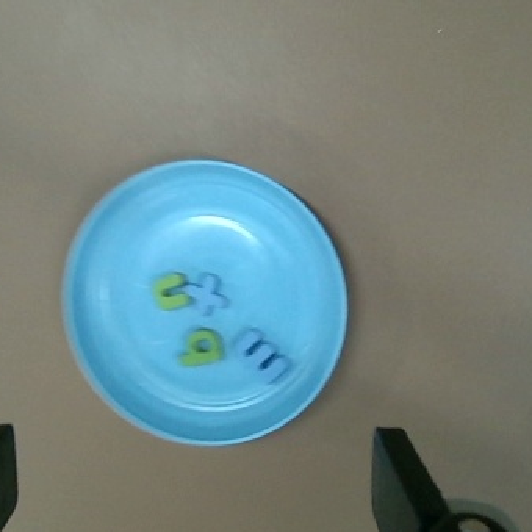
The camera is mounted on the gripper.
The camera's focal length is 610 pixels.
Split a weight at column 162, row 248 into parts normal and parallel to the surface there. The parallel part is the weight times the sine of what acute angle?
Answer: 1°
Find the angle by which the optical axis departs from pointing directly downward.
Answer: 10°
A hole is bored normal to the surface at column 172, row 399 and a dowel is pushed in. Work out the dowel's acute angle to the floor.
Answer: 70°
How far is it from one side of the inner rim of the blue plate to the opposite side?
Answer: 7.5in
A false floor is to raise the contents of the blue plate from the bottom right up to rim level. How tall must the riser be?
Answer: 0.8in
